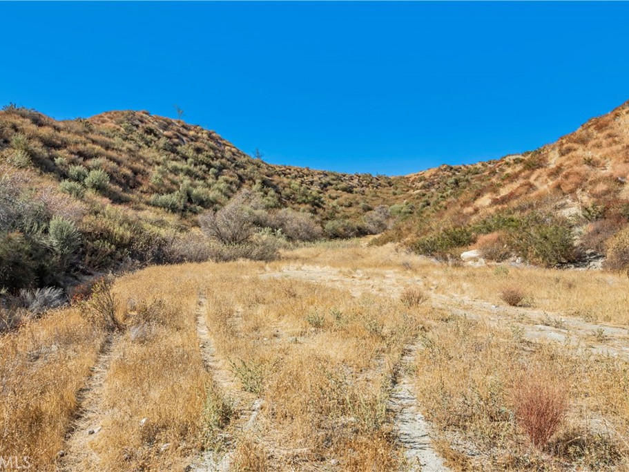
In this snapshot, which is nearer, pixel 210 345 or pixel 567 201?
pixel 210 345

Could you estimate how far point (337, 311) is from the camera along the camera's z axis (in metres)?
6.39

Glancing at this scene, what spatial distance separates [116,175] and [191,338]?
24336mm

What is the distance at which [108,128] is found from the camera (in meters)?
34.6

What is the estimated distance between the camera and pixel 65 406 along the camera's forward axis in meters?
3.29

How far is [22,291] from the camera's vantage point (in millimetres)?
6747

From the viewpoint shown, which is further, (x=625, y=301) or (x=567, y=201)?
(x=567, y=201)

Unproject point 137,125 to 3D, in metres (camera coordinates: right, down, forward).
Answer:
(-22.32, -13.92, 38.74)

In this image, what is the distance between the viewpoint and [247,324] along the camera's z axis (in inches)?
234

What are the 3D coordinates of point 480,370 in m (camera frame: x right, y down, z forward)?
(2.08, 1.68, 3.85)

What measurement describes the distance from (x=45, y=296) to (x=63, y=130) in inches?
1037

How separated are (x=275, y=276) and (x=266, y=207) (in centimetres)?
2079

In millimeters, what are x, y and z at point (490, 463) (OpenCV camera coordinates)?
(1450, 1873, 2525)

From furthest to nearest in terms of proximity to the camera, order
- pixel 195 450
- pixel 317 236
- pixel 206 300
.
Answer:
pixel 317 236 → pixel 206 300 → pixel 195 450

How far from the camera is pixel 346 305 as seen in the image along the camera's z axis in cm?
710

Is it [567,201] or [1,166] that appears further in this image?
[567,201]

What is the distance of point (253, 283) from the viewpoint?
9.56 metres

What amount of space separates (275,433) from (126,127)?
42.4 m

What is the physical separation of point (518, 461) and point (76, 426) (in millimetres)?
4195

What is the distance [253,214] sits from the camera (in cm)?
2641

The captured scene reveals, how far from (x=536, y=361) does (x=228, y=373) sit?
410 centimetres

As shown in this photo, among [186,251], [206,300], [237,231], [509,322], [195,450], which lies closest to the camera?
[195,450]

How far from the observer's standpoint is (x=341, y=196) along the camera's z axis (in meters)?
43.8
